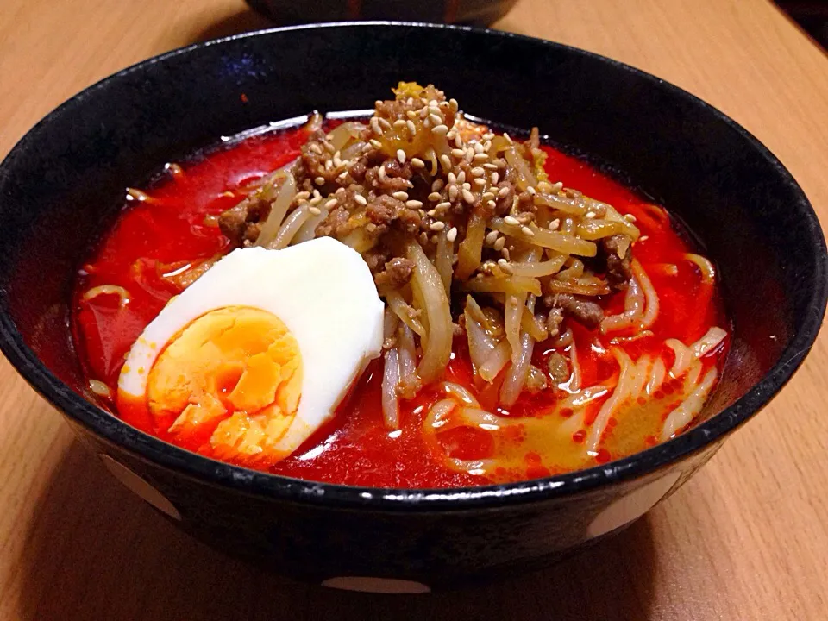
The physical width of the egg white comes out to 4.5 centimetres.
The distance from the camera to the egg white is 20.1 centimetres.
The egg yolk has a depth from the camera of 19.4 centimetres.
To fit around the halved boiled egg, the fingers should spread 3.5 centimetres.
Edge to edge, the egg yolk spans 2.8 centimetres.
